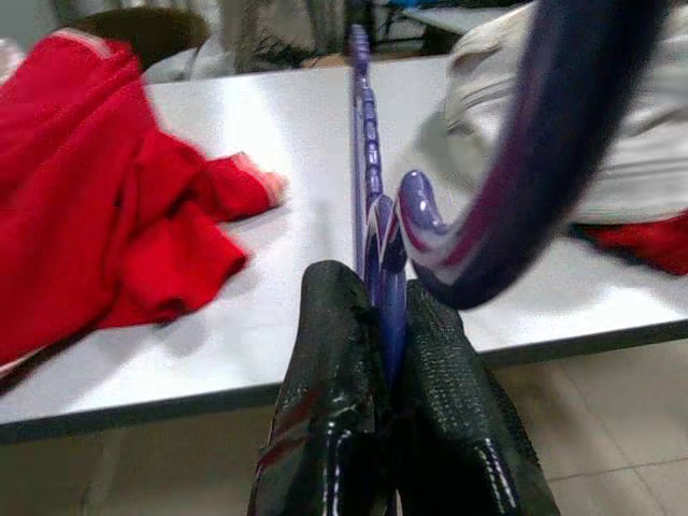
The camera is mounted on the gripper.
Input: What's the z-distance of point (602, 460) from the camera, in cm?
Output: 84.2
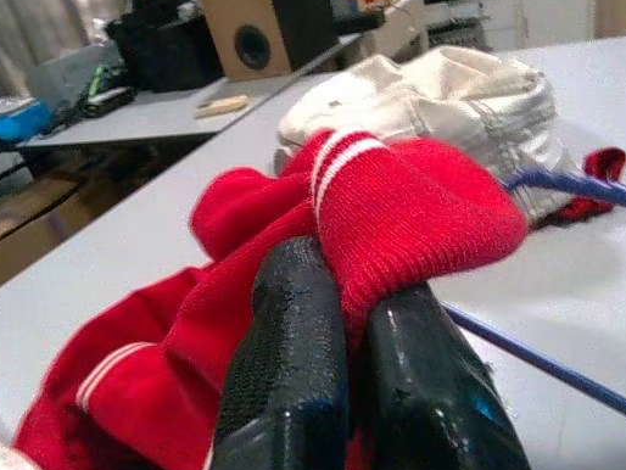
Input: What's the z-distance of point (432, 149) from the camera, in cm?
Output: 9.8
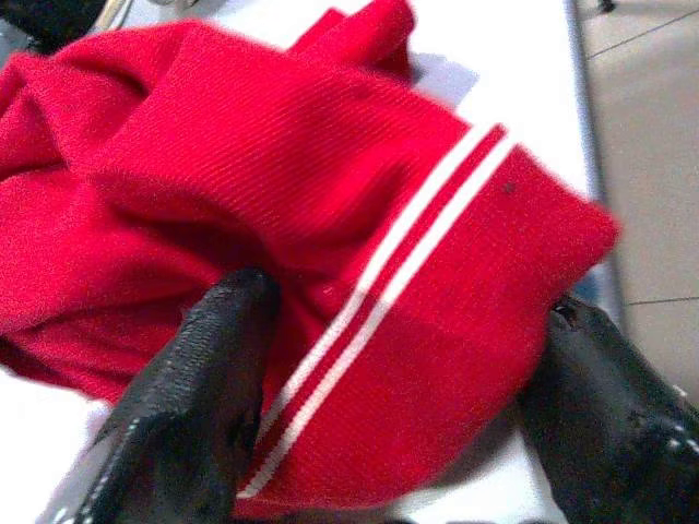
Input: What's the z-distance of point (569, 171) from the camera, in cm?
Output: 9.3
